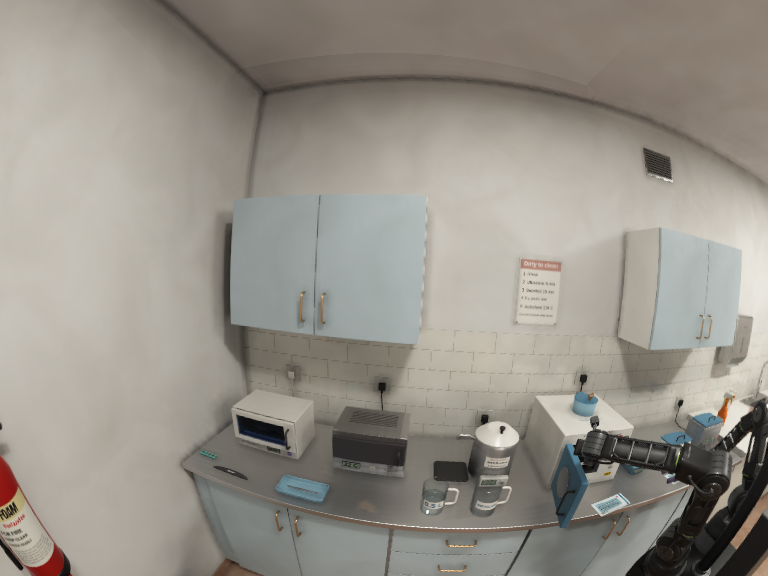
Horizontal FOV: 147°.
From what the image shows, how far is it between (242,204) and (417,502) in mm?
1373

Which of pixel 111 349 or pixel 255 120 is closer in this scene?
pixel 111 349

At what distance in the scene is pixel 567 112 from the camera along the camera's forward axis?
1.162 m

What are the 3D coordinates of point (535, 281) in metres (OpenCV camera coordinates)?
(0.699, -0.030, 1.261)

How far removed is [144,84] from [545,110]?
175.1 cm

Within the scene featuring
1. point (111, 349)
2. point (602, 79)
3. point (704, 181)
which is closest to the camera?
point (111, 349)

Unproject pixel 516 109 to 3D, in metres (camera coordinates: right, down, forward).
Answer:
(0.659, -0.888, 1.205)

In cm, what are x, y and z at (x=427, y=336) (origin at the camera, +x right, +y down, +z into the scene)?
(20.0, 22.3, 135.8)

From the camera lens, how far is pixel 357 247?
1.069 m

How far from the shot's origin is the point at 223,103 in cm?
107.9

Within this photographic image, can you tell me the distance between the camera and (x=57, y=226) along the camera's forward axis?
17.62 inches

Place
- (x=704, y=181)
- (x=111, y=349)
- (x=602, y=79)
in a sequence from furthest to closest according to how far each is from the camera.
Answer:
(x=704, y=181), (x=602, y=79), (x=111, y=349)

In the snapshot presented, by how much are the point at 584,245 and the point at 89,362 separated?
79.45 inches

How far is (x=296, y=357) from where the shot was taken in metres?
1.460

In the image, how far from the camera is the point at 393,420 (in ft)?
3.912

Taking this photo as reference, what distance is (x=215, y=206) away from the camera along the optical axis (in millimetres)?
1187

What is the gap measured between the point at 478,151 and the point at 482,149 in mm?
23

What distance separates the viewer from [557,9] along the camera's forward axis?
601 mm

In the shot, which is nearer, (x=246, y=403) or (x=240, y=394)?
(x=246, y=403)

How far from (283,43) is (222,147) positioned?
0.560 meters

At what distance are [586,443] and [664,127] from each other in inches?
74.23

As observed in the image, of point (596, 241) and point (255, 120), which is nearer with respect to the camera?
point (596, 241)

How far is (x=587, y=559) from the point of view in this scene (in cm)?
74.1
